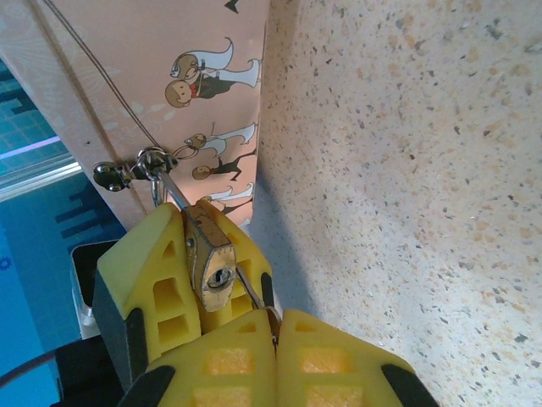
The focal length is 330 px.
Less than 200 millimetres between the lens and the padlock at (211, 254)? Answer yes or no.
=> yes
How far is it from the pink tin at (161, 93) over to the point at (88, 219) in millimeters? Roughly is fine.
=> 786 millimetres
is the point at (273, 376) nearer to camera compared to the thin key at (254, 292)
Answer yes or no.
=> yes
